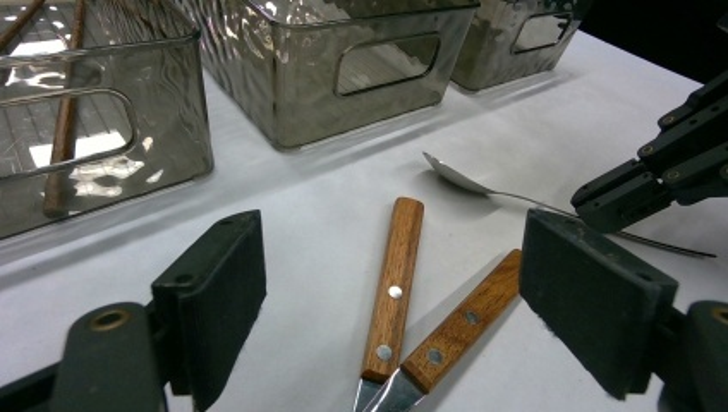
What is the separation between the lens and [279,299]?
0.529 ft

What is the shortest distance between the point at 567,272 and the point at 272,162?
0.177 meters

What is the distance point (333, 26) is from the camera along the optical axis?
184 millimetres

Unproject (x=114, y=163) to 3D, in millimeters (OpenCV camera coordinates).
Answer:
(-110, -19, 164)

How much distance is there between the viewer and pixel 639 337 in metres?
0.064

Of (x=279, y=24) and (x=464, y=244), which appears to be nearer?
(x=279, y=24)

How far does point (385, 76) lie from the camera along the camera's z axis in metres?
0.310

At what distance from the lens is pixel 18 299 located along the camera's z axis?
0.143m

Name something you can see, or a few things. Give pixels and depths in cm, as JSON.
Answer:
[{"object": "spoon", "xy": [464, 177], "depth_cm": 22.5}]

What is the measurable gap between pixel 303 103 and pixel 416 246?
3.95 inches

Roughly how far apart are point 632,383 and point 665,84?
48.5 cm

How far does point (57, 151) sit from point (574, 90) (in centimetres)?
41.4

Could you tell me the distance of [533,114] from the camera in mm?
318

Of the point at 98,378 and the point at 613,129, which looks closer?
the point at 98,378

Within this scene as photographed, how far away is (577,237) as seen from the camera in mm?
78

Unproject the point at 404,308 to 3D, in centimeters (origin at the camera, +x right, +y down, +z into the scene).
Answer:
(1.7, 4.3, 15.8)

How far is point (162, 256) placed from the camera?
0.545ft

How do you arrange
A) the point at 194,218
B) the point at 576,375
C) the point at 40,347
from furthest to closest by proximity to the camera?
the point at 194,218, the point at 576,375, the point at 40,347
